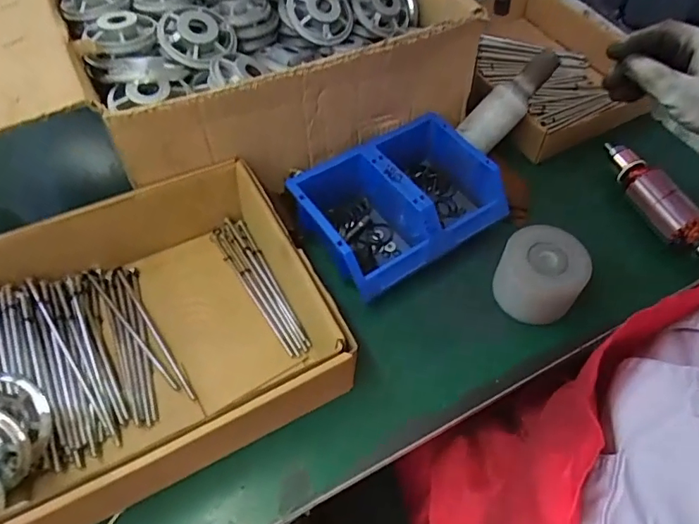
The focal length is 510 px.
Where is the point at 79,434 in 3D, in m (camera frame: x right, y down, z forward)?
(-0.230, 0.147, 0.454)

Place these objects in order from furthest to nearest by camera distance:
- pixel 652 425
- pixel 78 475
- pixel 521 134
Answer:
pixel 521 134 → pixel 78 475 → pixel 652 425

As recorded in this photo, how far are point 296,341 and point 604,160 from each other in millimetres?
480

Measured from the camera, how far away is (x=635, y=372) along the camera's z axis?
28.3cm

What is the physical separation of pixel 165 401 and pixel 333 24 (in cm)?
45.7

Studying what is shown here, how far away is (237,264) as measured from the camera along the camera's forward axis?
1.888 feet

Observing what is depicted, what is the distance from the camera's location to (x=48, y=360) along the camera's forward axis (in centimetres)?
48.7

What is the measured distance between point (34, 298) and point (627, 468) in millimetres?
523

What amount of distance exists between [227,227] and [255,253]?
48 mm

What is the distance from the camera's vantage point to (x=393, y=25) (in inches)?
25.34

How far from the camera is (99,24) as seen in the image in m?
0.559

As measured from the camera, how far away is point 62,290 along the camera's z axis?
1.754 feet

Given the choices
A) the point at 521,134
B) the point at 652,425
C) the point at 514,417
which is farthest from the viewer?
the point at 521,134

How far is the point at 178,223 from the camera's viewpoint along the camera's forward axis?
0.581 metres

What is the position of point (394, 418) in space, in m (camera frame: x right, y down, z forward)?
(0.044, 0.153, 0.500)

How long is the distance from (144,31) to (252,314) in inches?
12.90

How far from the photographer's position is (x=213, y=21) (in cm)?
56.8

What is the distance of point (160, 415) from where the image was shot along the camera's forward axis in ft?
1.552

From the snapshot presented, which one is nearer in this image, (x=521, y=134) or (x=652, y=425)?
(x=652, y=425)

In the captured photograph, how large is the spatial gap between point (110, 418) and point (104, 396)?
0.071 ft

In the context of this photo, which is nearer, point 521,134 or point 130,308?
point 130,308

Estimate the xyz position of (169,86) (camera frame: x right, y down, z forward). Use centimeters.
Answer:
(-17.8, -17.5, 52.3)

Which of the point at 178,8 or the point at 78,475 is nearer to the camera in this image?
the point at 78,475
